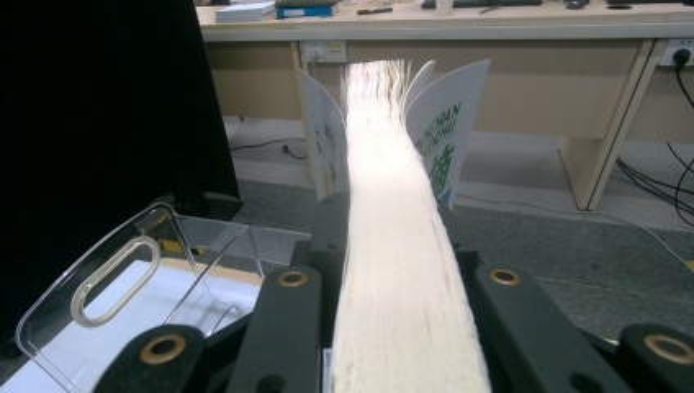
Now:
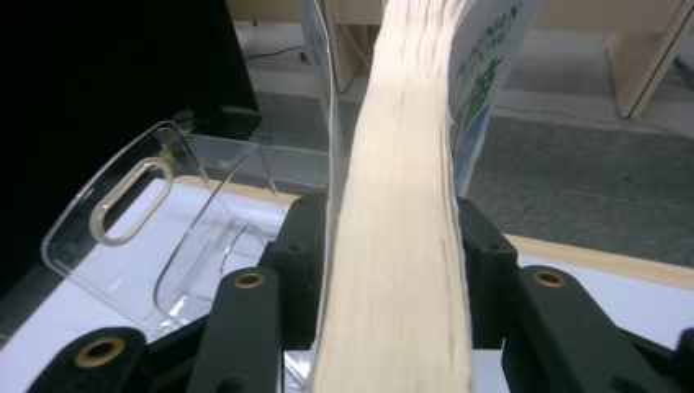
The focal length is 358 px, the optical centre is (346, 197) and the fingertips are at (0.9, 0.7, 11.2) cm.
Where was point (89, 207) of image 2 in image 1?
[71, 286]
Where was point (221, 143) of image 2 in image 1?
[211, 224]
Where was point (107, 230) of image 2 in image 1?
[84, 310]
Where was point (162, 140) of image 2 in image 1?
[155, 220]
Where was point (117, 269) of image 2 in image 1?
[82, 356]
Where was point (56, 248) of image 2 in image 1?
[30, 328]
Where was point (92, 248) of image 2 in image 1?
[59, 332]
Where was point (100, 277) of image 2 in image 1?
[64, 363]
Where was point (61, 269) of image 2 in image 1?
[30, 350]
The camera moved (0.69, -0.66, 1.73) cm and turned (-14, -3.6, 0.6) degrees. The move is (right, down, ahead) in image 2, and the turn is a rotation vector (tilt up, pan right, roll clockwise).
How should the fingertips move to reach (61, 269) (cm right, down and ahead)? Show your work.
Match in image 1: (30, 350)
Lens distortion: small, but the shift is too small to rely on once the turn is undone
Estimated depth: about 23.7 cm
Right of the camera: about -19.1 cm
Down from the camera: about 4.9 cm
From the fingertips = (right, down, depth) - fingertips = (-19.1, 4.9, 23.7) - (0.9, 0.7, 11.2) = (-20.0, 4.2, 12.5) cm
Is that point where the fingertips would close? no
